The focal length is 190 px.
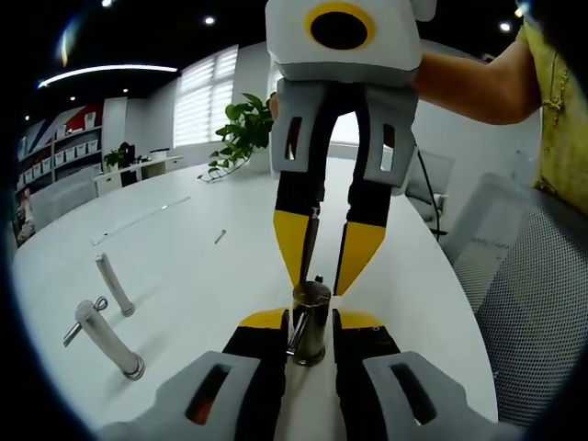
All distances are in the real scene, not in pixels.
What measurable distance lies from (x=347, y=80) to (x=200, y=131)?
371.4 cm

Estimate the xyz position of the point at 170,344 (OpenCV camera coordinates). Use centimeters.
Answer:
(-10.8, 9.4, 10.1)

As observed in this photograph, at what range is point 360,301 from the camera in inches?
6.67

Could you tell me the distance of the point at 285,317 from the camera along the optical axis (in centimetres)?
9.5

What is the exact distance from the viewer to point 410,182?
169.0 cm

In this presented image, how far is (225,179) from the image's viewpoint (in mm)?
654

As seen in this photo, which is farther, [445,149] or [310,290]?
[445,149]

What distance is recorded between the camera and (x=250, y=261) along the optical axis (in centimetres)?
22.0

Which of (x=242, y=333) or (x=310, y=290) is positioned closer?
(x=242, y=333)

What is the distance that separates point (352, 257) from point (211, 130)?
3.519 metres

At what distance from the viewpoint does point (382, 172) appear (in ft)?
0.300

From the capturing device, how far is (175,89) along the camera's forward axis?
8.628 feet

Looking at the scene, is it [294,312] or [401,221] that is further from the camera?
[401,221]

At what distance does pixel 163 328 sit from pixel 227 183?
1.829 ft

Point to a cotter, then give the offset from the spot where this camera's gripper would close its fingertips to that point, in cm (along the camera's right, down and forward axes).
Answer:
[299, 333], offset (-0.8, -0.6, -3.3)

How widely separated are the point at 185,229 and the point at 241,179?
1.376 ft

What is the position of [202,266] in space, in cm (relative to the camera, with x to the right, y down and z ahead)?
(-12.4, 5.0, 20.0)

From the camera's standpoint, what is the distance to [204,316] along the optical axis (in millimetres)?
137

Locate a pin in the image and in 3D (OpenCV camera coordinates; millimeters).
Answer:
[310, 310], at (1, 44, 92)
